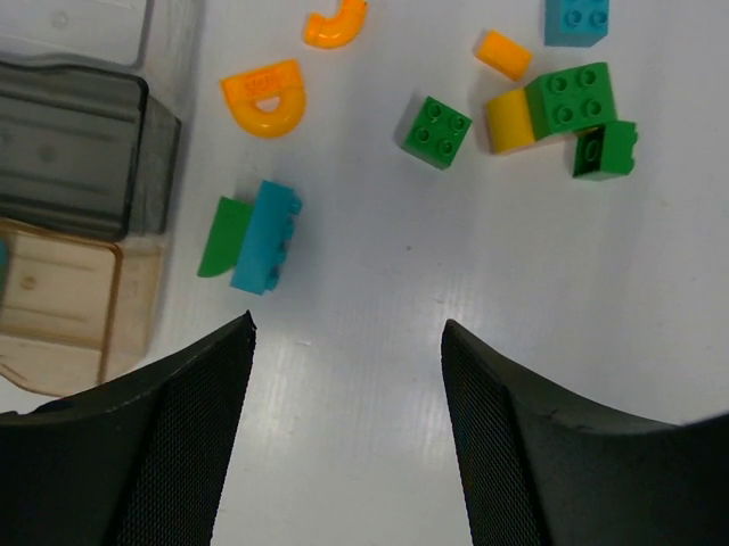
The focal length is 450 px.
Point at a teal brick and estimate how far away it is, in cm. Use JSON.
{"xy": [264, 236], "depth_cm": 25.1}
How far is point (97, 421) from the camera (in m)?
0.067
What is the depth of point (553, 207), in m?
0.296
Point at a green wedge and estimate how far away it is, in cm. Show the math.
Pixel: (224, 236)
Edges: (214, 275), (237, 200)
Apparent size = √((237 - 214)² + (275 - 200)²) = 78 px
Physical size ≈ 4.4 cm
Distance = focal length × physical size / apparent size = 450 × 4.4 / 78 = 25.4 cm
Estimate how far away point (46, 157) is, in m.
0.267
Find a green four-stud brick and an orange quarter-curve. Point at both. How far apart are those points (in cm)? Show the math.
Green four-stud brick: pixel (435, 131), depth ≈ 26.7 cm
Orange quarter-curve: pixel (336, 23), depth ≈ 26.8 cm
Gap across the image ≈ 8.9 cm
Depth gap = 26.8 - 26.7 = 0.1 cm
Total distance = √(gap across the image² + depth gap²) = √(8.9² + 0.1²) = 8.9 cm
